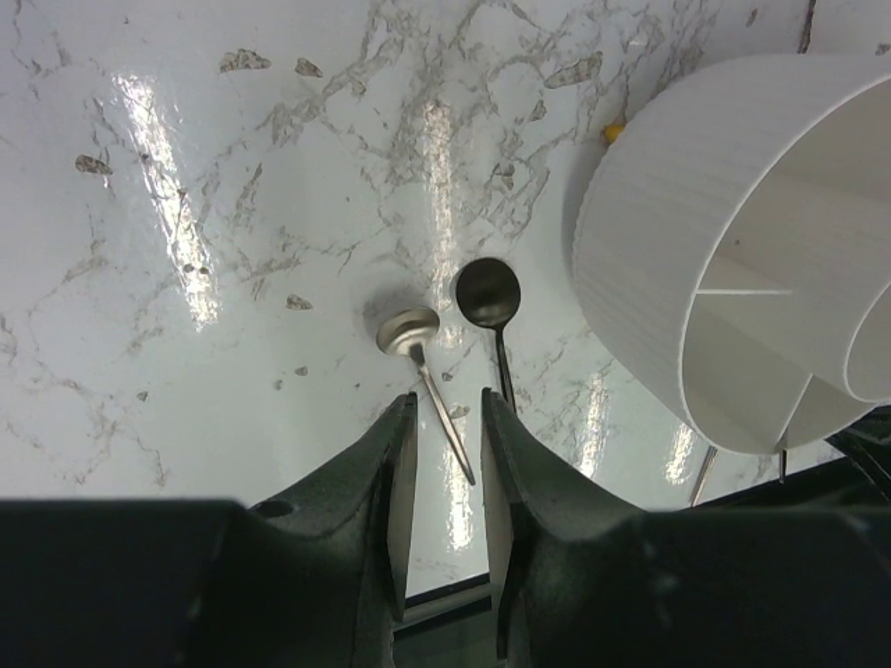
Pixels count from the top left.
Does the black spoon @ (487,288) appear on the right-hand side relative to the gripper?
Yep.

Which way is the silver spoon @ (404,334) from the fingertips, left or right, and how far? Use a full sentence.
The horizontal offset in the image from the tool tip to the silver spoon @ (404,334) is 20 mm to the left.

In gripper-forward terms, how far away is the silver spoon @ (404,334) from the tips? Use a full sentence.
Ignoring sideways offset, the silver spoon @ (404,334) is ahead of the fingertips along the approach axis by 73 mm.

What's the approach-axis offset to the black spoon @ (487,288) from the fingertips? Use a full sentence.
In the gripper's forward direction, the gap from the tips to the black spoon @ (487,288) measures 94 mm.

